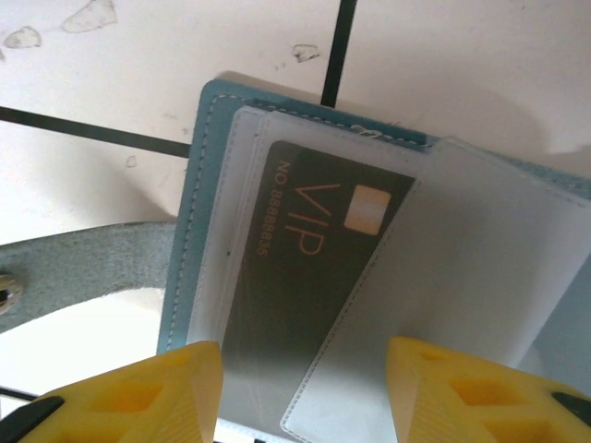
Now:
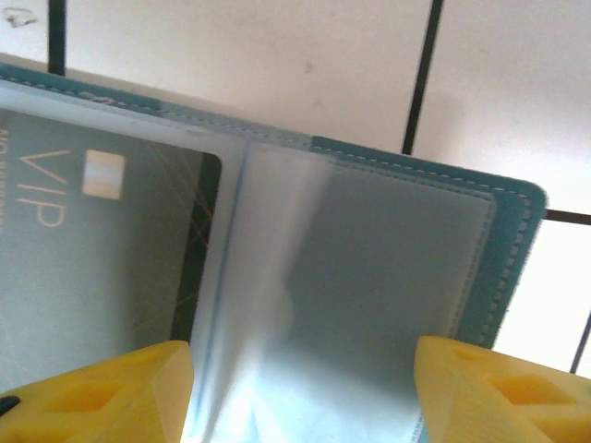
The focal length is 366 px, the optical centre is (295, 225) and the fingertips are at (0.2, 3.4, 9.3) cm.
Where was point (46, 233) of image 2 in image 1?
[302, 260]
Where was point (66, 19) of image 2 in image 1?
[345, 53]
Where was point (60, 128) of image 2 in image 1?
[335, 163]
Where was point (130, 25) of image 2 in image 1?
[401, 57]
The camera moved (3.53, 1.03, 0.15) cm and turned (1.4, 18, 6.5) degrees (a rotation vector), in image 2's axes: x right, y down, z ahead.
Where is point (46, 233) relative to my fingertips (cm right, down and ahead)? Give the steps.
Same point in image 1: (302, 260)
Lens distortion: small
Without the rotation = (302, 260) rotated by (-1.4, -18, -6.5) degrees = (189, 277)
Shift in x = 189 - 46 = 143 px
Pixels from centre = 189 - 295 = -106 px
Depth = (focal length * move right - pixels from centre * move ahead) / shift = (366 * 3.53 - (-106) * 0.15) / 143 = (1291.98 - (-15.9)) / 143 = 1307.88 / 143 = 9.1 cm
Right of the camera = (x - centre x) * depth / focal length = (46 - 295) * 9.1 / 366 = -6.2 cm
Down from the camera = (y - centre y) * depth / focal length = (233 - 225) * 9.1 / 366 = 0.2 cm
From the fingertips = (right, down, depth) - fingertips = (-6.2, 0.2, 9.1) - (0.2, 3.4, 9.3) = (-6.4, -3.2, -0.2) cm
Between the fingers? no
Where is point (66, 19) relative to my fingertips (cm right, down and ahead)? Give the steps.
Same point in image 1: (345, 53)
Lens distortion: small
Without the rotation = (345, 53) rotated by (-1.4, -18, -6.5) degrees = (210, 63)
Shift in x = 210 - 66 = 144 px
Pixels from centre = 210 - 295 = -85 px
Depth = (focal length * move right - pixels from centre * move ahead) / shift = (366 * 3.53 - (-85) * 0.15) / 144 = (1291.98 - (-12.75)) / 144 = 1304.73 / 144 = 9.1 cm
Right of the camera = (x - centre x) * depth / focal length = (66 - 295) * 9.1 / 366 = -5.7 cm
Down from the camera = (y - centre y) * depth / focal length = (19 - 225) * 9.1 / 366 = -5.1 cm
From the fingertips = (right, down, depth) - fingertips = (-5.7, -5.1, 9.1) - (0.2, 3.4, 9.3) = (-5.9, -8.5, -0.2) cm
Between the fingers? no
